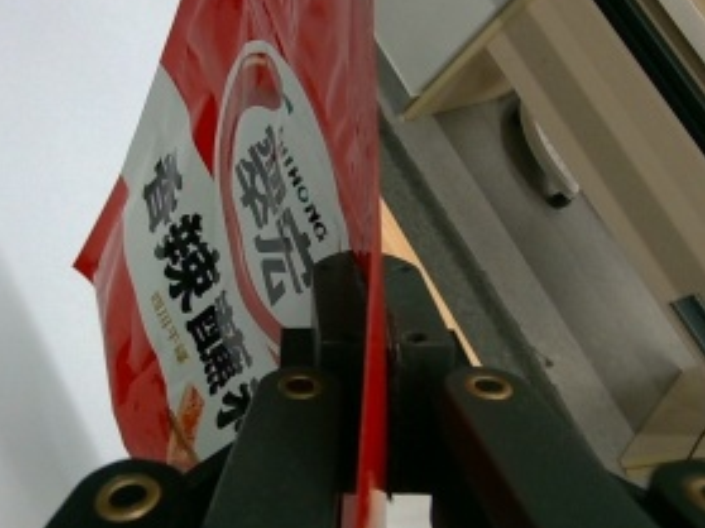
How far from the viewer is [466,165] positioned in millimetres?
1731

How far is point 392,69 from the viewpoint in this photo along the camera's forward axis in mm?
1624

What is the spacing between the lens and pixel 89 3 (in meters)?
0.441

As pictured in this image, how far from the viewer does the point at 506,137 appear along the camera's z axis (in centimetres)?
192.1

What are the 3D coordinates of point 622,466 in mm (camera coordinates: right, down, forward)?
(712, 535, 1503)

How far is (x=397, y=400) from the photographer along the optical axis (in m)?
0.078

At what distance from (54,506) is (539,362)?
1413 mm

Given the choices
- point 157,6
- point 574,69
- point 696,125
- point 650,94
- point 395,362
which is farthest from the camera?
point 574,69

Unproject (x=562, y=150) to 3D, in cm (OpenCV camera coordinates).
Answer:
(51.5, -28.2, 139.4)

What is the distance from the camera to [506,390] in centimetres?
7.1

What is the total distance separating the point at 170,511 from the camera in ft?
0.175

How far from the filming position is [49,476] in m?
0.291

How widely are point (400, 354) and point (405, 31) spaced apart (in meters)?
1.625

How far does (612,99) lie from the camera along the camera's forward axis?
50.59 inches

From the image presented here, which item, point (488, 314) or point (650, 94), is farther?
point (488, 314)

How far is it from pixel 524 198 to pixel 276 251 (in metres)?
1.794

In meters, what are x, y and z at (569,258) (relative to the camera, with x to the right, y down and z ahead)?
(0.693, -0.017, 1.815)

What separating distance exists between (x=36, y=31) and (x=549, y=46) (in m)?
1.224

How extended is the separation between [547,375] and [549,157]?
0.718 meters

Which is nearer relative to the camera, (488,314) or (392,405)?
(392,405)

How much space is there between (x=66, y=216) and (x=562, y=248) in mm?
1694

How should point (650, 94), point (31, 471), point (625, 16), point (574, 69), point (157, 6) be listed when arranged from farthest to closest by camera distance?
point (574, 69) → point (650, 94) → point (625, 16) → point (157, 6) → point (31, 471)

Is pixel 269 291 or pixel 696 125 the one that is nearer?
pixel 269 291
